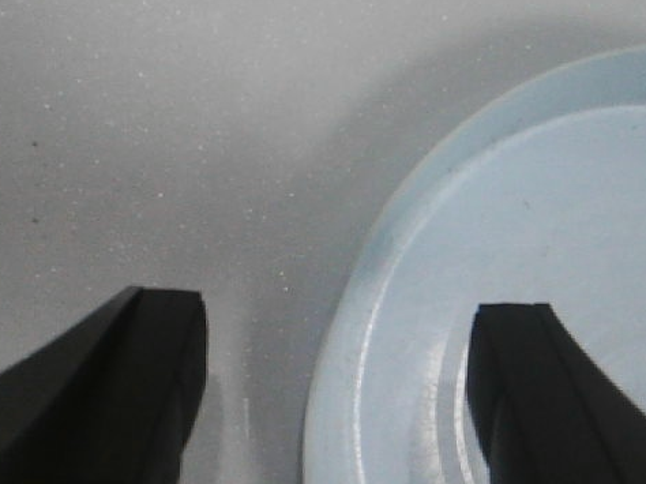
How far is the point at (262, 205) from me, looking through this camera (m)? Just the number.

0.17

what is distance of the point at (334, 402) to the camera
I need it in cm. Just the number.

17

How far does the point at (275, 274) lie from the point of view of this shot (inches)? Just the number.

7

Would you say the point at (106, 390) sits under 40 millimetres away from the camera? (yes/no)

No

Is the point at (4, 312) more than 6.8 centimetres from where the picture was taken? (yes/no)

Yes

